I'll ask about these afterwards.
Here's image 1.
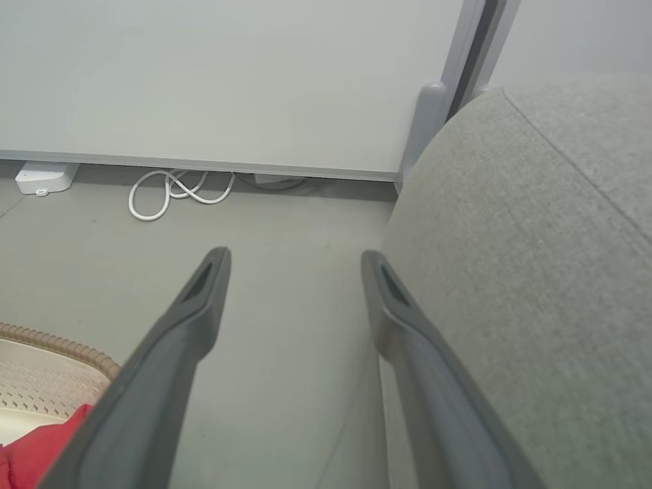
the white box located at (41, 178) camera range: 59.7 cm
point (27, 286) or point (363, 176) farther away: Point (363, 176)
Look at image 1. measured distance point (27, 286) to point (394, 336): 60.2 cm
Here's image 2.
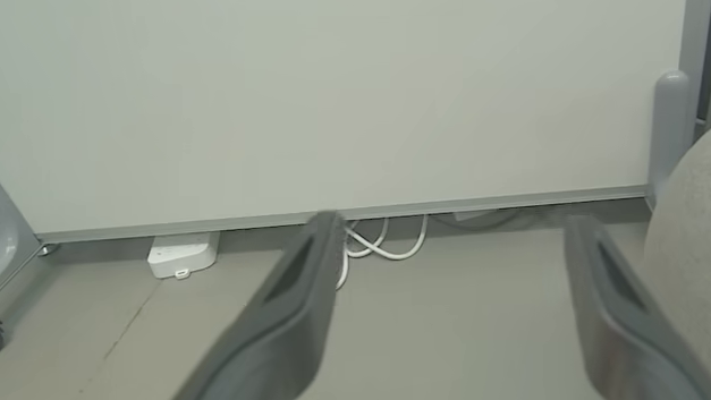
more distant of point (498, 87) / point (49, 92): Point (49, 92)
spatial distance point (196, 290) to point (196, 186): 15.7 cm
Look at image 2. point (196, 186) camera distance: 83.7 cm
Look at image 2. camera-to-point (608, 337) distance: 7.3 cm
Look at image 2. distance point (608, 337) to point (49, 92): 84.5 cm
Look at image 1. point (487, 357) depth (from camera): 14.5 cm
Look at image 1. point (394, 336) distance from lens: 8.1 cm
